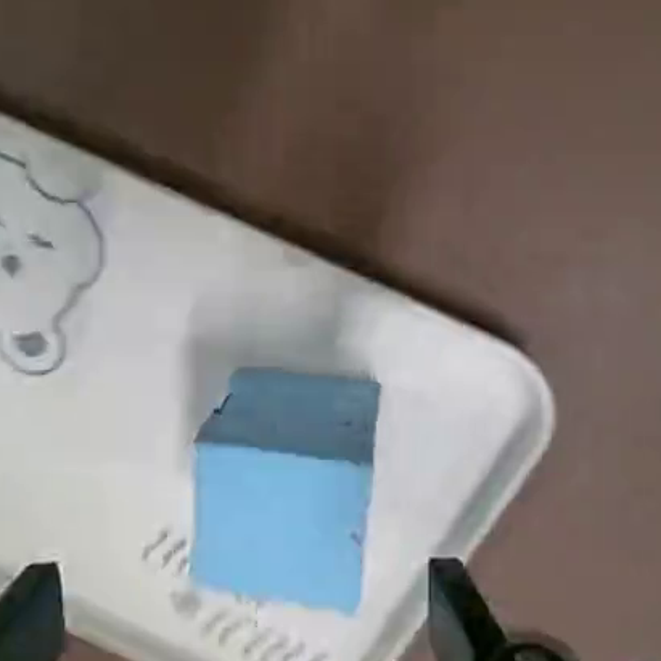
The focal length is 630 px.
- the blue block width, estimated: 2.3 inches
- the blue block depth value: 8.3 inches
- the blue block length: 3.5 inches
